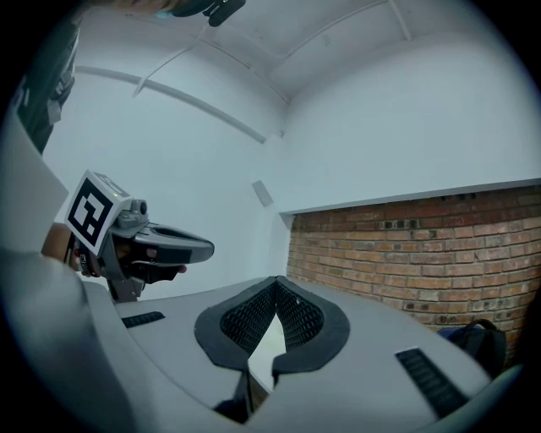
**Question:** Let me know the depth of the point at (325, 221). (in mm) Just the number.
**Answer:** 871

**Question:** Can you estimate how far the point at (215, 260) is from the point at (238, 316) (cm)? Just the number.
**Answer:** 90.5

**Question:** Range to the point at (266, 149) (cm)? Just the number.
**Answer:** 111.2

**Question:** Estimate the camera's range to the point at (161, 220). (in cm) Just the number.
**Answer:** 63.9

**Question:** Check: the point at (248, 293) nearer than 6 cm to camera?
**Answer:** No

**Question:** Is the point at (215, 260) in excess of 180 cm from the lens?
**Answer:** No

